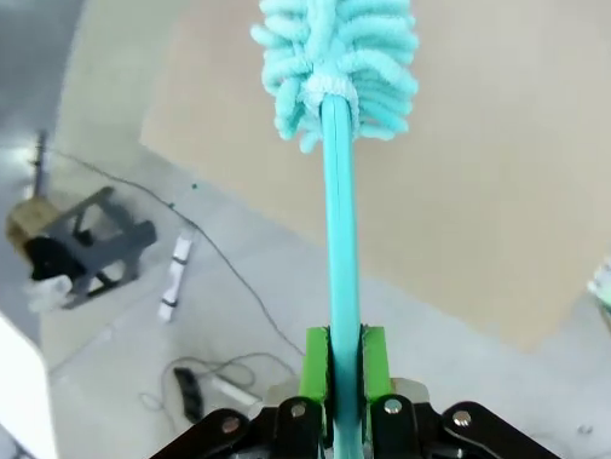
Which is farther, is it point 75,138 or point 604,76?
point 75,138

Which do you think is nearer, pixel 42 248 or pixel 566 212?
pixel 566 212

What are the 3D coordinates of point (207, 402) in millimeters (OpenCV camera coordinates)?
(-488, 845, 2013)

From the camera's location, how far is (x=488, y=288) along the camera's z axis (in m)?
0.491

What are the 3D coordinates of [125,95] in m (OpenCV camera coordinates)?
(-0.733, -0.538, 1.623)

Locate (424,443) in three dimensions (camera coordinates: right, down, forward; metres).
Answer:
(0.028, 0.052, 0.096)

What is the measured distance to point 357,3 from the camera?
145 mm

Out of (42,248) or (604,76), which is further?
(42,248)

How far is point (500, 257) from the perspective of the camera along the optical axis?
1.555 ft

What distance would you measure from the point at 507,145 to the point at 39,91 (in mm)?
2109

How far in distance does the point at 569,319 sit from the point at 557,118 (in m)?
1.184

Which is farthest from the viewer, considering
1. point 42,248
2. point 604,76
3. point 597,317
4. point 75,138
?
point 75,138

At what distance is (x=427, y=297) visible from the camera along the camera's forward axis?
0.519 m

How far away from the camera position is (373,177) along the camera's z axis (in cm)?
49.2

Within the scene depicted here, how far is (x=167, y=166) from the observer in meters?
1.652

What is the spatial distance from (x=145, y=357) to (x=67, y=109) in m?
1.252

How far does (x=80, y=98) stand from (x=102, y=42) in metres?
0.273

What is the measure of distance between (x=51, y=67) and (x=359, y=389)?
2.148 metres

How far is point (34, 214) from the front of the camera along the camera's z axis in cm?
183.1

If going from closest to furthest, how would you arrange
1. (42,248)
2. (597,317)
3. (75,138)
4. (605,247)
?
(605,247) → (597,317) → (42,248) → (75,138)

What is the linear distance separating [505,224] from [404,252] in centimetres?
12.2

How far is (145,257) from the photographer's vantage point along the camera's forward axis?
6.023 ft

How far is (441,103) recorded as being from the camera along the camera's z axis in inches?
17.37
